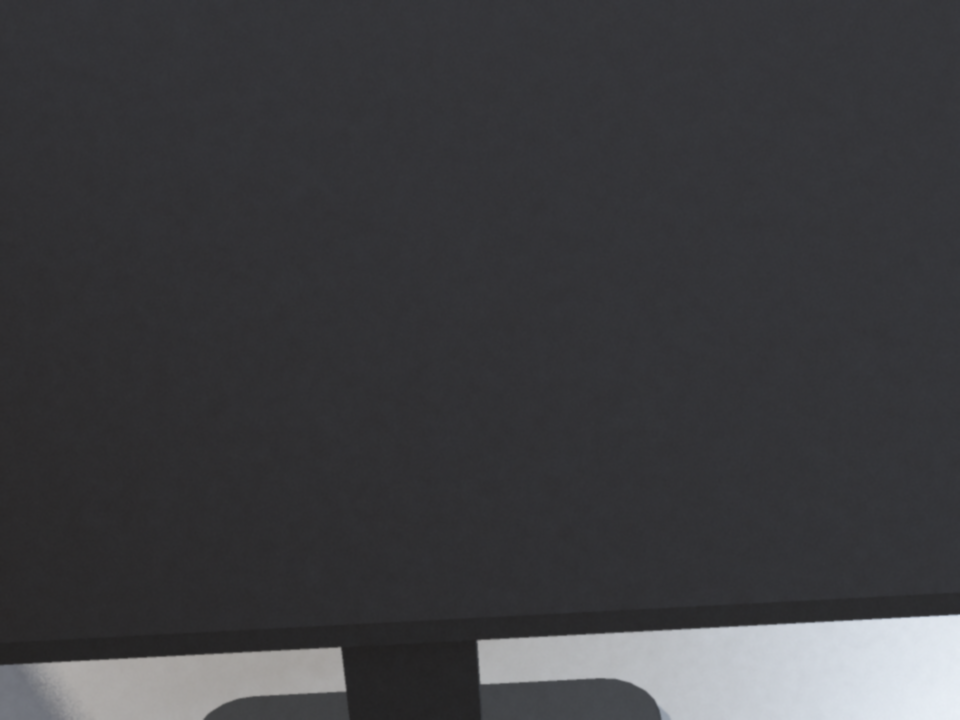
So how far away from us is the spot at pixel (936, 414) in this picture?
A: 928mm
B: 487mm

B

Which one's further back, the spot at pixel (69, 585) or the spot at pixel (336, 717)?
A: the spot at pixel (69, 585)
B: the spot at pixel (336, 717)

B

How much is the distance from the spot at pixel (864, 251) to the spot at pixel (69, 585)?
A: 322mm
B: 114mm
C: 192mm
D: 68mm

A

what depth is the spot at pixel (261, 661) at
A: 686mm
B: 191mm
C: 362mm

A

How far is the spot at pixel (228, 600) from where the picture was taken?
A: 517mm
B: 281mm
C: 83mm
D: 152mm

A

What distance separates the spot at pixel (909, 603) from the camera?
A: 913mm
B: 1594mm
C: 299mm
D: 523mm

D

